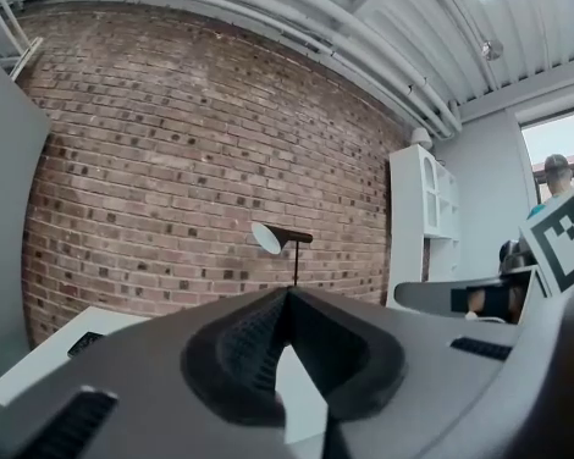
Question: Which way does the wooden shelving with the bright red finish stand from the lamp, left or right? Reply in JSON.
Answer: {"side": "right", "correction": "The shelving is white, not bright red."}

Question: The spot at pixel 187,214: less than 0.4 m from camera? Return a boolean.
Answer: False

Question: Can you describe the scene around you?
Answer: I'm in a room with a large brick wall and a white ceiling with exposed pipes. A lamp stands in front of the bricks, with tall white shelving to its right and a window at the far right. My gripper fills much of the lower part of the view, and a person is partly visible at the right edge.

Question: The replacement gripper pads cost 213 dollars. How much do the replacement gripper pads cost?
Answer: 213 dollars

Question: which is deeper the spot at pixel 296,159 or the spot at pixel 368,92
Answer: The spot at pixel 368,92.

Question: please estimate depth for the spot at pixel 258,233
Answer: Approx. 0.737 m.

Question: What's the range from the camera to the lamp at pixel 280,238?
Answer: Approx. 0.695 m.

